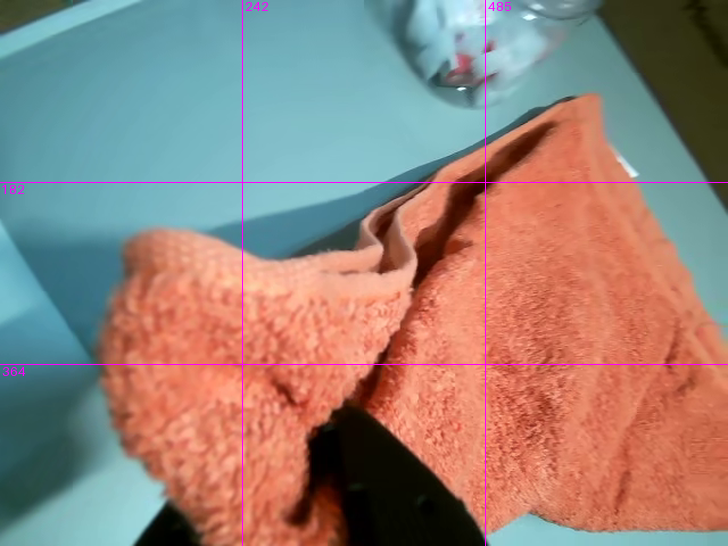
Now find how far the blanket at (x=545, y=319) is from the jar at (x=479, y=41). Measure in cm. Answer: Approx. 15.1 cm
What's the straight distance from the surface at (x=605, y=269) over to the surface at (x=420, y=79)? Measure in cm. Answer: Approx. 16.0 cm
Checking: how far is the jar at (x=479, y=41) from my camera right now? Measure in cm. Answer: Approx. 21.0 cm
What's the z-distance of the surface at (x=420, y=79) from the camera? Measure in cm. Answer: Approx. 24.4 cm
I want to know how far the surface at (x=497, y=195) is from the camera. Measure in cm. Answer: Approx. 22.1 cm
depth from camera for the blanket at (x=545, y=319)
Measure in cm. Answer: Approx. 20.9 cm
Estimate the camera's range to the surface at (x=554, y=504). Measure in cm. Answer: Approx. 19.6 cm
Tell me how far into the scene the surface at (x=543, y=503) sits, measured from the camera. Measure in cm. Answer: Approx. 19.5 cm
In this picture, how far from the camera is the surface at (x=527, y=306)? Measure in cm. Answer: Approx. 20.9 cm
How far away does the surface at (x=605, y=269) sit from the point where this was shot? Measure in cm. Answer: Approx. 23.4 cm
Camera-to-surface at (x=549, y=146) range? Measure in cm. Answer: Approx. 23.9 cm
